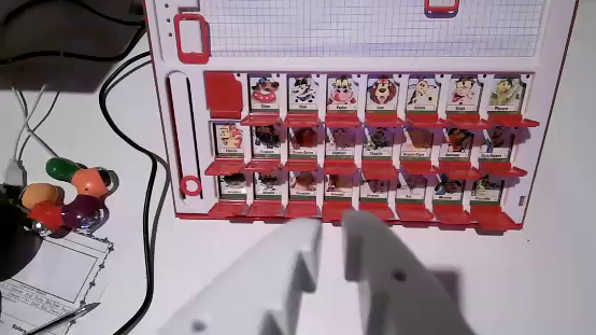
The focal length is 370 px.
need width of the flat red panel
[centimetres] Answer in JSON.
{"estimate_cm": 2.9}
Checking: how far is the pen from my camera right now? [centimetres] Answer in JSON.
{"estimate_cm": 31.2}
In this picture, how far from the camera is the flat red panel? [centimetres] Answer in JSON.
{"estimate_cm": 29.3}
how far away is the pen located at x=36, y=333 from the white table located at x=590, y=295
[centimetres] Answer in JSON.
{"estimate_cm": 45.8}
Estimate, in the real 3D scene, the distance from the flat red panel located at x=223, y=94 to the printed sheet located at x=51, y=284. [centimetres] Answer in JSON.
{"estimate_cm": 22.7}
